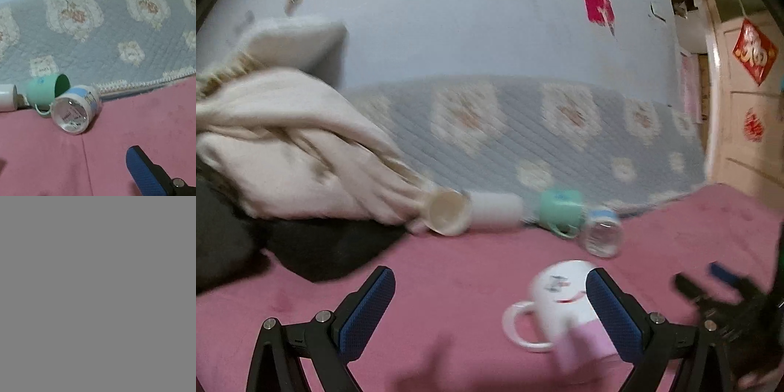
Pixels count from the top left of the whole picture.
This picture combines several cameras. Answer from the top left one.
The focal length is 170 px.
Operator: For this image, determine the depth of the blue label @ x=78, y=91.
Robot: ~13.3 in
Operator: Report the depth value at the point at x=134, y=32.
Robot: ~21.7 in
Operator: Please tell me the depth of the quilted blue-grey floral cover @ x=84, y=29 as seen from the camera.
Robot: ~20.7 in
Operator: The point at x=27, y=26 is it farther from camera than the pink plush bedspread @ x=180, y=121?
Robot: yes
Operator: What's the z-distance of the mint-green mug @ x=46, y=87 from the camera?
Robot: ~14.4 in
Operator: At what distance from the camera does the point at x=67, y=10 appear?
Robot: ~20.1 in
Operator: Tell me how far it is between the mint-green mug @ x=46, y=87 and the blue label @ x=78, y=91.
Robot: ~3.2 in
